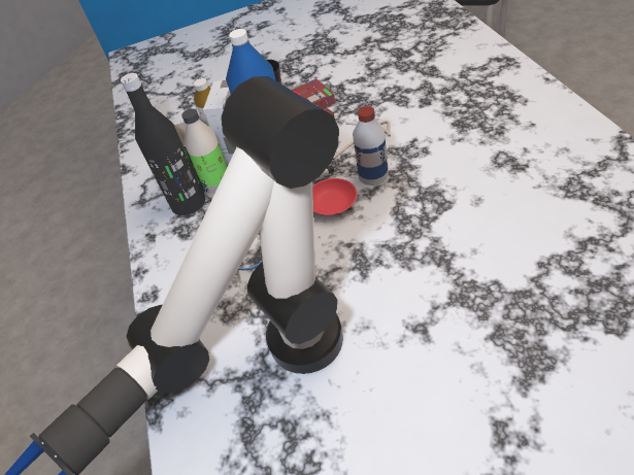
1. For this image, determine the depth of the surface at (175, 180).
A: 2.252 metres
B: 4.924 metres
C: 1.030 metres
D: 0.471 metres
C
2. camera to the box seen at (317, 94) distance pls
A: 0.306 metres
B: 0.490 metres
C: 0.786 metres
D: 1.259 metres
D
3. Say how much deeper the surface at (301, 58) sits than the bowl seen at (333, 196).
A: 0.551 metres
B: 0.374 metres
B
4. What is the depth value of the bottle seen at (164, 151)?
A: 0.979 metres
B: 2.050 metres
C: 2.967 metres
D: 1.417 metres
A
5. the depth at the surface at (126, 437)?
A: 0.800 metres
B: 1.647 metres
B
